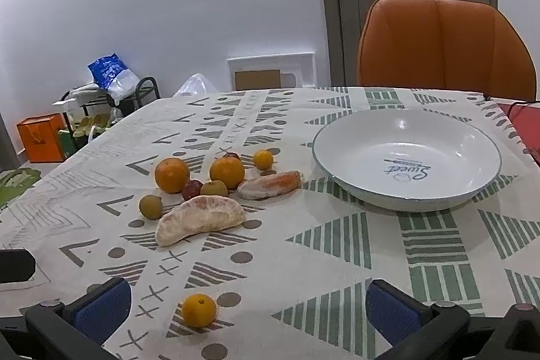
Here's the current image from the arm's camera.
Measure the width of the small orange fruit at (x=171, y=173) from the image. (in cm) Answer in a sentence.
To fit around the small orange fruit at (x=171, y=173), the fingers should spread 3.9cm.

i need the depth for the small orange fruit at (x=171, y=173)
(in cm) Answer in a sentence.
The distance between the lens and the small orange fruit at (x=171, y=173) is 40.7cm.

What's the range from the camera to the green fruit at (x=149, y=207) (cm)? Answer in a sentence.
The green fruit at (x=149, y=207) lies at roughly 37.8cm from the camera.

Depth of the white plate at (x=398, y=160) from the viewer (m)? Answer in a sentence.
The white plate at (x=398, y=160) sits 0.401m from the camera.

